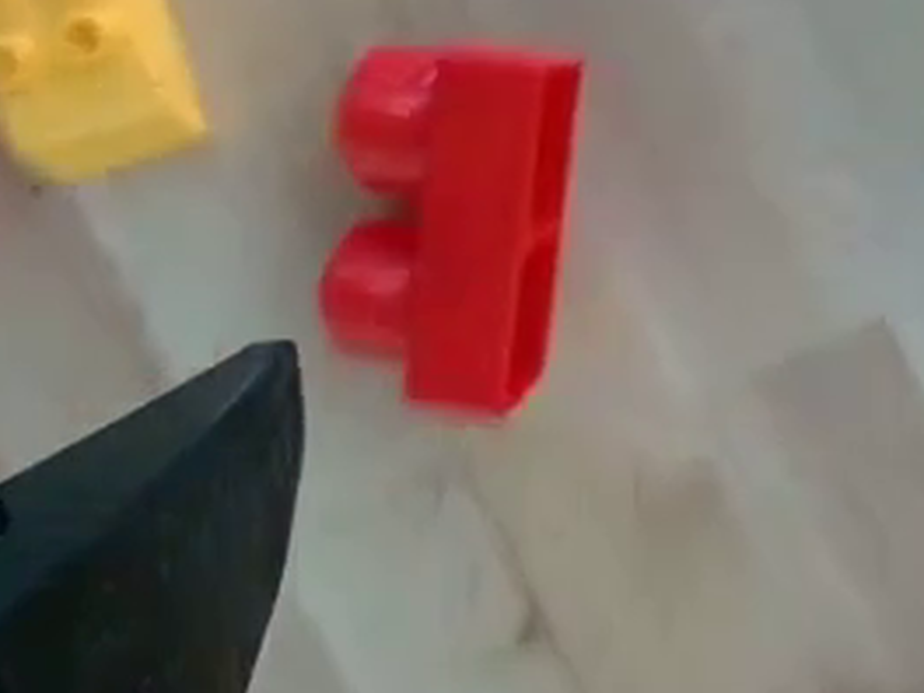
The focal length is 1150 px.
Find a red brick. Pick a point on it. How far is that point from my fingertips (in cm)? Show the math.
Where the fingertips would meet: at (688, 404), depth ≈ 10.9 cm
Red brick: at (456, 229), depth ≈ 19.3 cm
Forward = object depth − fingertip depth = 19.3 − 10.9 = 8.4 cm
Right of the fingertips ≈ -3.1 cm
Down from the fingertips ≈ -1.5 cm
Distance = √(forward² + right² + down²) = √(8.4² + (-3.1)² + (-1.5)²) = 9.1 cm
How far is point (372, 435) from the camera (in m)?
0.234
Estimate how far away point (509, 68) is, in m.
0.188
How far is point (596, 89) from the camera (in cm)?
21.8
